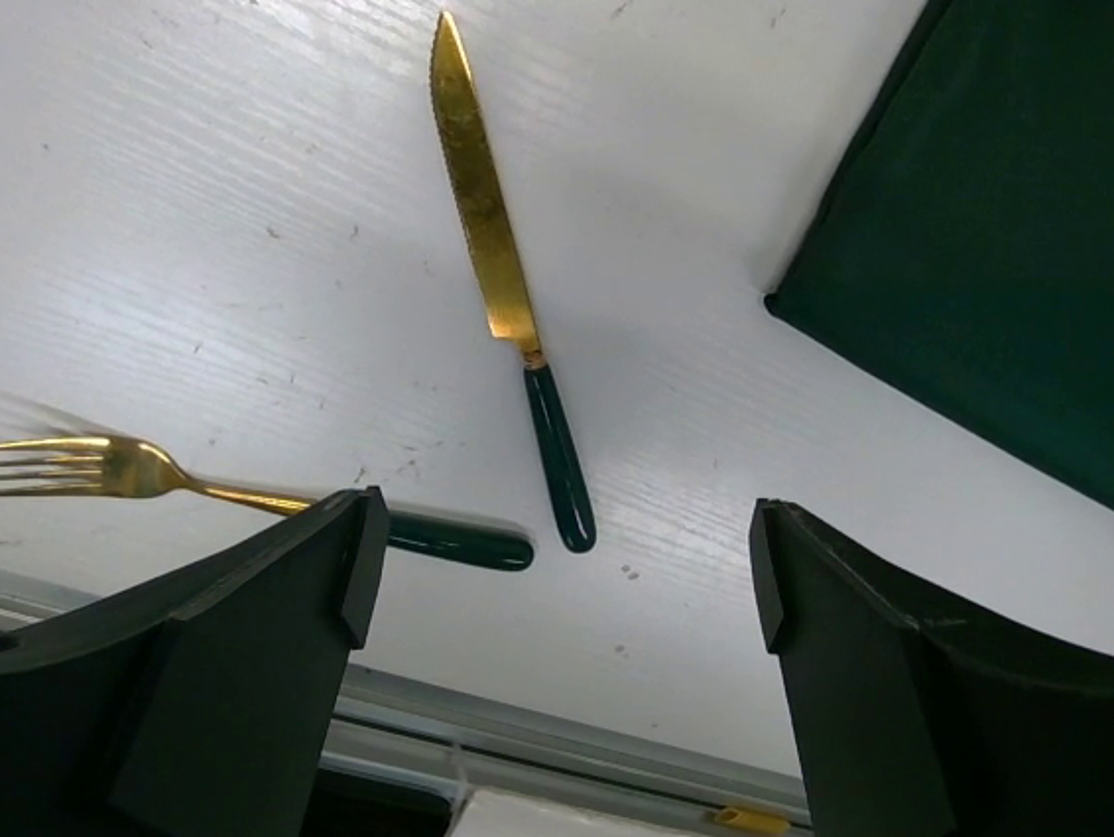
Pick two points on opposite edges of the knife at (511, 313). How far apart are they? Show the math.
Actual span: about 19.0 cm
Opposite edges: (435, 39), (578, 553)
Span in pixels = sqrt((578 - 435)^2 + (553 - 39)^2) = 534 px
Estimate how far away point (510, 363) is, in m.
0.283
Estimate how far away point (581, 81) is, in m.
0.248
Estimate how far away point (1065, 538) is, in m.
0.356
